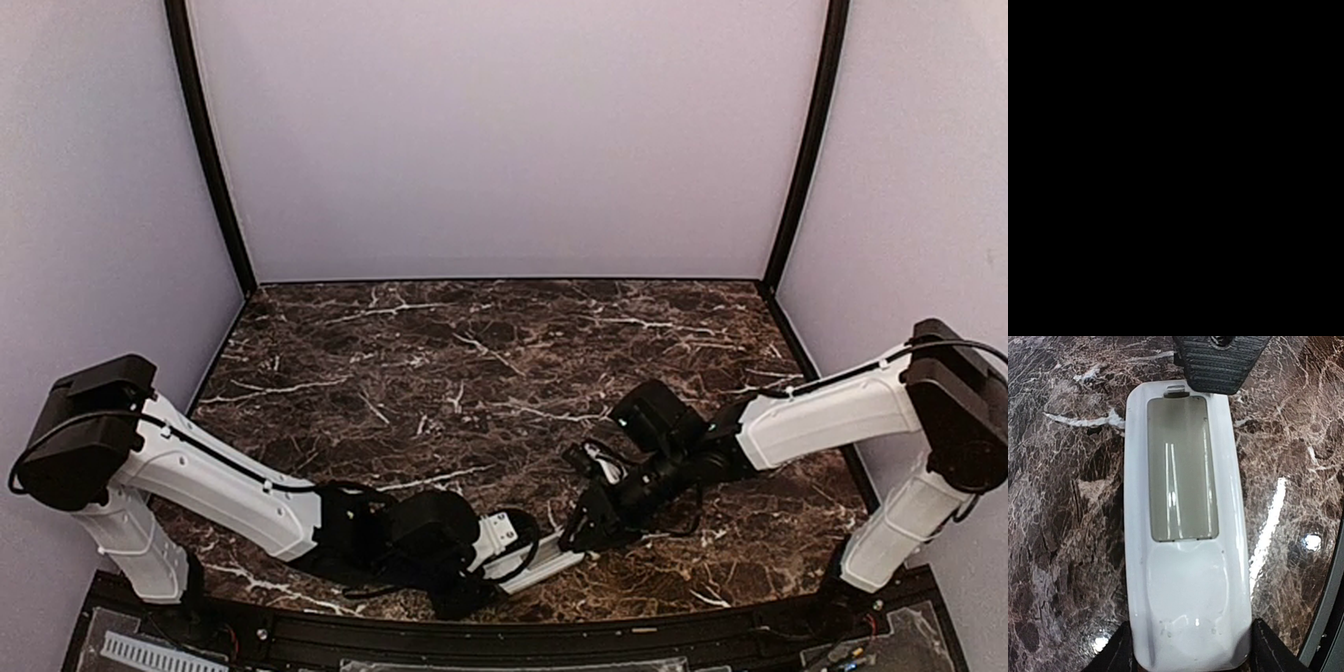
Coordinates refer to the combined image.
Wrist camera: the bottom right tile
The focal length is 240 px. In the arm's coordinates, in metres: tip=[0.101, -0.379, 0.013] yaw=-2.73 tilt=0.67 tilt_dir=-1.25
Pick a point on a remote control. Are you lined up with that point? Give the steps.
Remote control: pixel (1181, 602)
Where the gripper would land if it went straight down: (1194, 632)
Gap right in the image ≈ -0.006 m
Gap up in the image ≈ 0.016 m
Image right, in the arm's axes = (cos(yaw), sin(yaw)) = (cos(-2.73), sin(-2.73)) = (-0.916, -0.400)
Image up, in the arm's axes = (-sin(yaw), cos(yaw)) = (0.400, -0.916)
Move = gap right × image right + gap up × image up = -0.006 × (-0.916, -0.400) + 0.016 × (0.400, -0.916) = (0.012, -0.012) m
New position = tip + move = (0.101, -0.379) + (0.012, -0.012) = (0.113, -0.391) m
Distance to move = √(0.012² + (-0.012)²) = 0.017 m
Lined up (within 0.02 m)? 0.017 < 0.02, so yes
